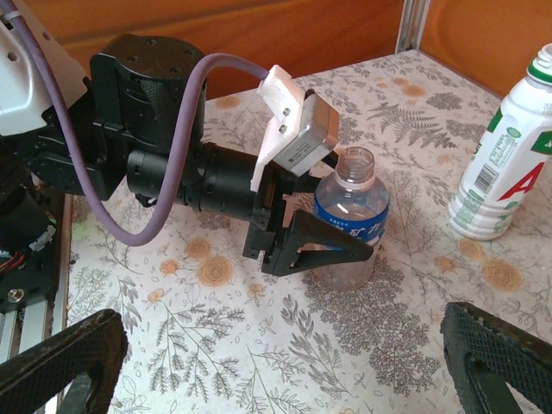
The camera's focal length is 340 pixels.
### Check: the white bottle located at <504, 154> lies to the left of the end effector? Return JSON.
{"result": false}

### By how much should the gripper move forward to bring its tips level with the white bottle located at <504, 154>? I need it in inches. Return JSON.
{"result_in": 8.6}

